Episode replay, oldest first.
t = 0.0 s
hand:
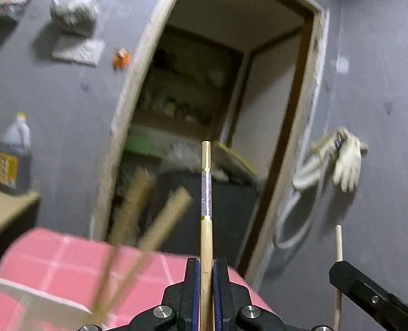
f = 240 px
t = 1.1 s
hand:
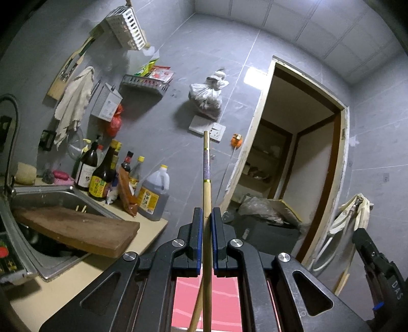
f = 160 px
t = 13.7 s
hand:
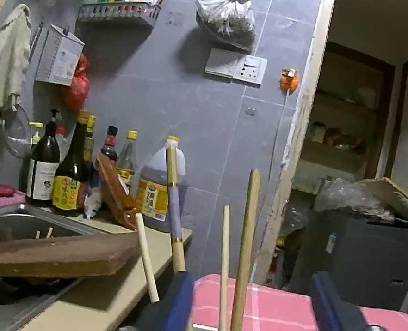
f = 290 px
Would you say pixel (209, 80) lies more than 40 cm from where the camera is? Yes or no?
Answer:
yes
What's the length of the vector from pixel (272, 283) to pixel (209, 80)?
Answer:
About 136.2 cm.
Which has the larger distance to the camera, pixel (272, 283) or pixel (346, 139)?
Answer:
Pixel (346, 139) sits farther back.
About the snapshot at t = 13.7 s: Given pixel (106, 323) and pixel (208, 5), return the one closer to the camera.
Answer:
Pixel (106, 323) is in front.
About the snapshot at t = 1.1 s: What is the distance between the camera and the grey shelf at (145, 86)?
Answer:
That's 66.8 cm.
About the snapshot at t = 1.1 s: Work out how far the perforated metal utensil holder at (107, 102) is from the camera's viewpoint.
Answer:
57.4 cm.
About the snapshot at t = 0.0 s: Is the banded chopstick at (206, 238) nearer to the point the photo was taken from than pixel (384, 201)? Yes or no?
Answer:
yes
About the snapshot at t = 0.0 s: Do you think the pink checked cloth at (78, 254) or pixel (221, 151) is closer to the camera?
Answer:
The pink checked cloth at (78, 254) is the nearer one.
